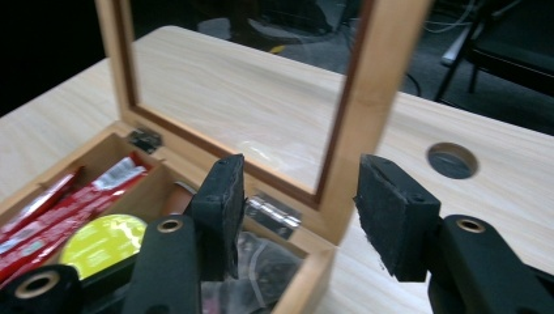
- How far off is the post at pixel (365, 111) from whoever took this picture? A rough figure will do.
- Approximately 13 centimeters.
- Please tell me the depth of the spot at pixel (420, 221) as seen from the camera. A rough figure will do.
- Approximately 7 centimeters.
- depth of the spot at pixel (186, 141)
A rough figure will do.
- Approximately 22 centimeters.
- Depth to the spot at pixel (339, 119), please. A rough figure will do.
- Approximately 14 centimeters.
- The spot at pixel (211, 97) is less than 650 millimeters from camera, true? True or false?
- True.
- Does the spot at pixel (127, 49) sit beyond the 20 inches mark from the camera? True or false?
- False.
